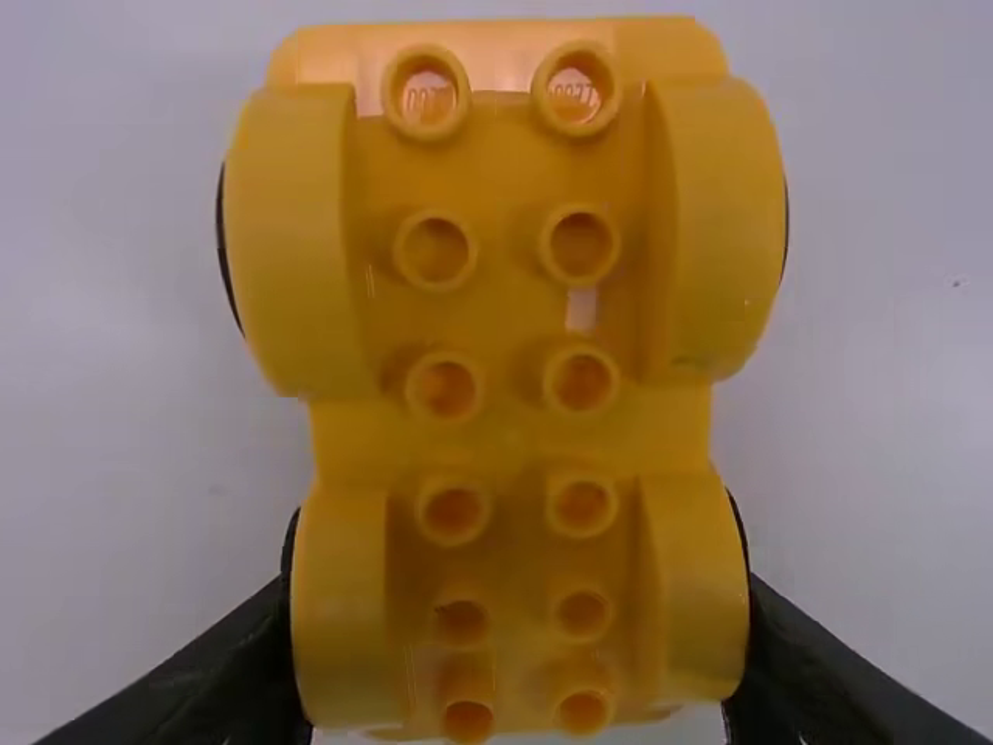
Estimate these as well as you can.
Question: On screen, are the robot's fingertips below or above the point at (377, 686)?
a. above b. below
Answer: a

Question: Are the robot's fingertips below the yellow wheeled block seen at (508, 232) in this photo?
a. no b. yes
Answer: b

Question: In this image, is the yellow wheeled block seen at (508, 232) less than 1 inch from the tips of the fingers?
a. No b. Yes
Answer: a

